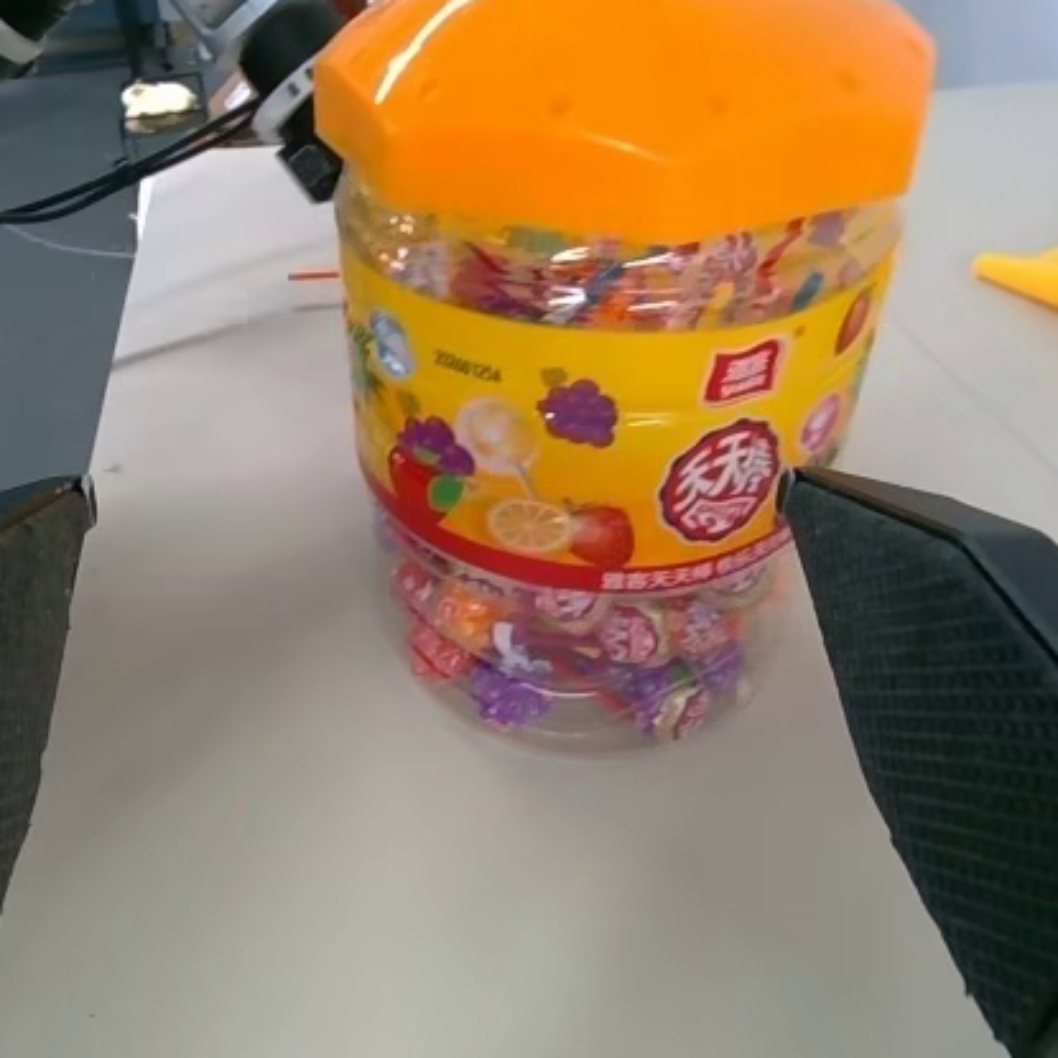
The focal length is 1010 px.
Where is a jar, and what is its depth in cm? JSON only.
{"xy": [618, 253], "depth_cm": 21.0}
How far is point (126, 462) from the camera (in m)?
0.443
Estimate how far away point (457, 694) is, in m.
0.315
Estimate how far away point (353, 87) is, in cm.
22.4
